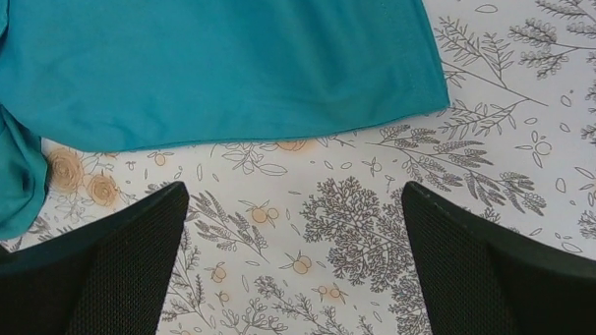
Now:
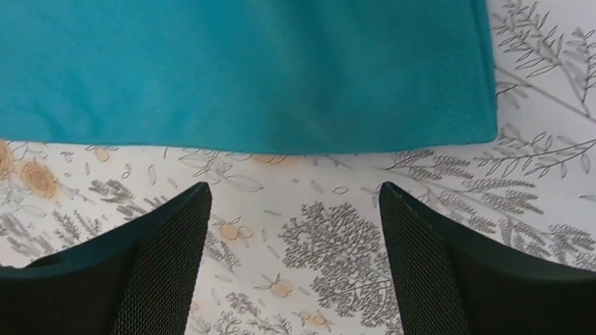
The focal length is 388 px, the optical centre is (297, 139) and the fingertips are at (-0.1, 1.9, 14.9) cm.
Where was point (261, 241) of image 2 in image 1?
[285, 220]
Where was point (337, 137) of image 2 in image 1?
[342, 118]
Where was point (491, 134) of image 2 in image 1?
[445, 104]
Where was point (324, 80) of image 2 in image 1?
[331, 79]
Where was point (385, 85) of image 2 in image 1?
[372, 78]
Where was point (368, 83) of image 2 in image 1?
[360, 78]
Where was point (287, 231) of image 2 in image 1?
[306, 208]
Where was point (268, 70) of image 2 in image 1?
[294, 76]
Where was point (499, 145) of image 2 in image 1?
[453, 116]
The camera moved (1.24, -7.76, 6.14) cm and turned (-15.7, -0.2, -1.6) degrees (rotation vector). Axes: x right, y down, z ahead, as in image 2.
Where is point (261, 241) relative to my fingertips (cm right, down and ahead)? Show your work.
In image 1: (285, 220)
Lens distortion: small
Without the rotation = (285, 220) rotated by (15.7, 0.2, 1.6) degrees = (286, 112)
Disparity in y = 112 - 241 = -129 px
Pixels from centre = 112 - 139 = -27 px
Depth = (focal length · move down - pixels from centre · move ahead) / disparity = (388 · (-7.76) - (-27) · 6.14) / (-129) = (-3010.88 - (-165.78)) / (-129) = -2845.1 / (-129) = 22.1 cm
Right of the camera = (x - centre x) · depth / focal length = (261 - 297) · 22.1 / 388 = -2.1 cm
Down from the camera = (y - centre y) · depth / focal length = (241 - 139) · 22.1 / 388 = 5.8 cm
From the fingertips = (right, down, depth) - fingertips = (-2.1, 5.8, 22.1) - (-0.1, 1.9, 14.9) = (-2.0, 3.9, 7.2) cm
Between the fingers? no
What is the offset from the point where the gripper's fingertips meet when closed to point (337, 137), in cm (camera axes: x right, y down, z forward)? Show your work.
In image 1: (342, 118)
Lens distortion: small
Without the rotation = (342, 118) rotated by (15.7, 0.2, 1.6) degrees = (348, 8)
Disparity in y = 8 - 137 = -129 px
Pixels from centre = 8 - 139 = -131 px
Depth = (focal length · move down - pixels from centre · move ahead) / disparity = (388 · (-7.76) - (-131) · 6.14) / (-129) = (-3010.88 - (-804.34)) / (-129) = -2206.54 / (-129) = 17.1 cm
Right of the camera = (x - centre x) · depth / focal length = (337 - 297) · 17.1 / 388 = 1.8 cm
Down from the camera = (y - centre y) · depth / focal length = (137 - 139) · 17.1 / 388 = -0.1 cm
From the fingertips = (right, down, depth) - fingertips = (1.8, -0.1, 17.1) - (-0.1, 1.9, 14.9) = (1.9, -2.0, 2.2) cm
Between the fingers? no
